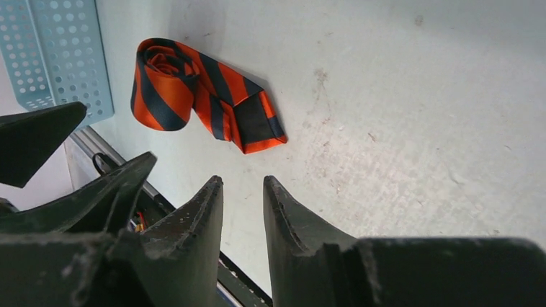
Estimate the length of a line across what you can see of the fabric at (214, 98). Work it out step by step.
True size ≈ 12.8 cm
Endpoints: (134, 77), (275, 114)
Size in pixels = √((275 − 134)² + (114 − 77)²) = 146 px
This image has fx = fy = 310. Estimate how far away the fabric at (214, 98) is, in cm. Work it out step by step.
Depth = focal length × true size / size in pixels = 310 × 12.8 / 146 = 27.2 cm
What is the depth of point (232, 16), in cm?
26.3
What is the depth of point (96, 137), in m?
0.57
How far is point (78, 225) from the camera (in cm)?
17.0
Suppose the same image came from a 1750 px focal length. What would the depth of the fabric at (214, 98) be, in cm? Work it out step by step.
Depth = focal length × true size / size in pixels = 1750 × 12.8 / 146 = 153.4 cm
